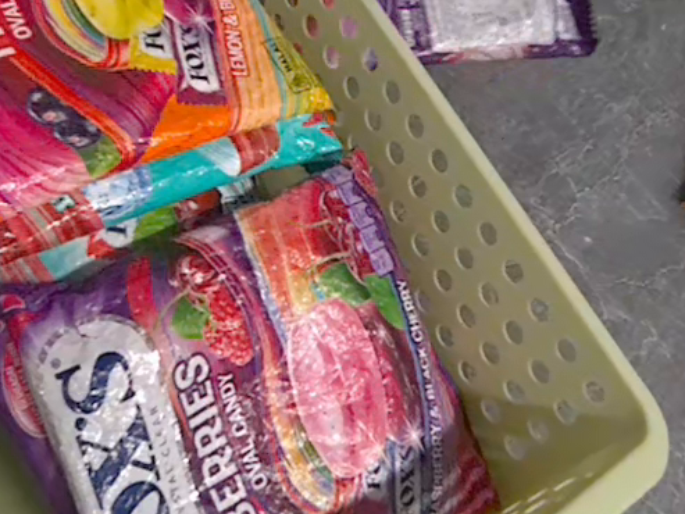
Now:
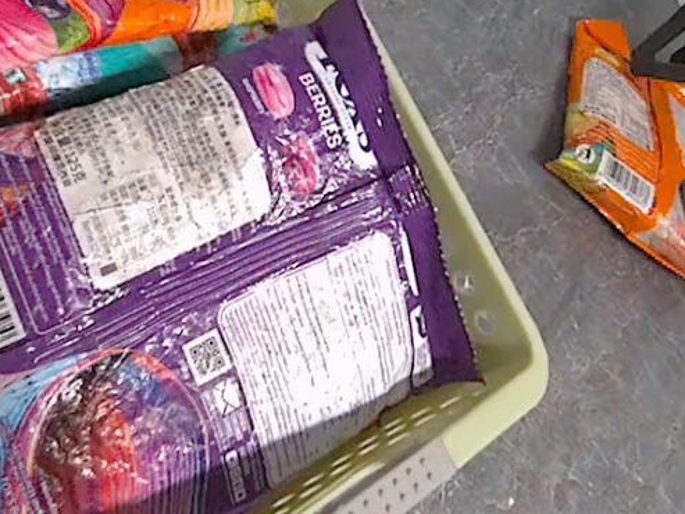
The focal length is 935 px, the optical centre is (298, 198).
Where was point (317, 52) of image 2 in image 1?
moved
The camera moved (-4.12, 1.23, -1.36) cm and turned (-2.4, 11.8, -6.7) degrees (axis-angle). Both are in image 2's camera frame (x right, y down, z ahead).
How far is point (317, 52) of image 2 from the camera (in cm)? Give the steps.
Same point in image 1: it moved, so can't triangulate
Depth by eye ≈ 30.5 cm
